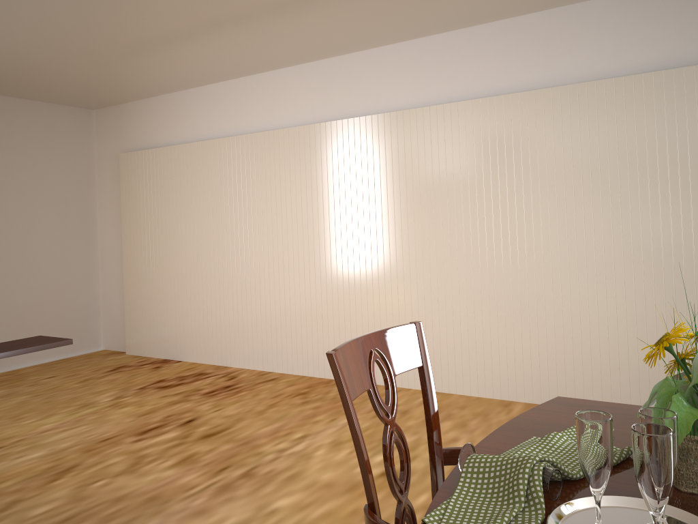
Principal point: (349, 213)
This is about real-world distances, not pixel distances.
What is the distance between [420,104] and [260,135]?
1421mm

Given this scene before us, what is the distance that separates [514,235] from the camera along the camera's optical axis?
3.81 m

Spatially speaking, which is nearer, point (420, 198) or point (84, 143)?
point (420, 198)

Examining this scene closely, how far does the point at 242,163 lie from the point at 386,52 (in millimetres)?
1530

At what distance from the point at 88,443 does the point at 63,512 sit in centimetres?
87

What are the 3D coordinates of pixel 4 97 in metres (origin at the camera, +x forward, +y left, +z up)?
(5.43, 3.11, 1.05)

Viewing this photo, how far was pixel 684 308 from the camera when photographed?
3317 millimetres

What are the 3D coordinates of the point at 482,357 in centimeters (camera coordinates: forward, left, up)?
(393, -87, -94)

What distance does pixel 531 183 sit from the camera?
12.3 feet

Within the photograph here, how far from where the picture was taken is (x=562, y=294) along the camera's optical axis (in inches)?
144

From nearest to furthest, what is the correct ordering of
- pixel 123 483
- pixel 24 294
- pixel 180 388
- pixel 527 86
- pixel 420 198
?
1. pixel 123 483
2. pixel 527 86
3. pixel 420 198
4. pixel 180 388
5. pixel 24 294

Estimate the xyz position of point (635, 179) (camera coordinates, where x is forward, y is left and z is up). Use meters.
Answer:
(3.44, -1.64, 0.20)

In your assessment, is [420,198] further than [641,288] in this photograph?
Yes

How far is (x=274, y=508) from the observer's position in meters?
2.49

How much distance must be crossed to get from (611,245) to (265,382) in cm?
263

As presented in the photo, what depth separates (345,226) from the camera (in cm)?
449

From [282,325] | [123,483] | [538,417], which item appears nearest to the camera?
[538,417]

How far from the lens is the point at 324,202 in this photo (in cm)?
459

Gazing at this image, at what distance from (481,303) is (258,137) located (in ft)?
7.38

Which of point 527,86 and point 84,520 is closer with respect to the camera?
point 84,520

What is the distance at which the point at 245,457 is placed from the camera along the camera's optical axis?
10.1 ft

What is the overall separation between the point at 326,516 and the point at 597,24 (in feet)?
10.1

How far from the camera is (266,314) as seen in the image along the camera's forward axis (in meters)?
4.90
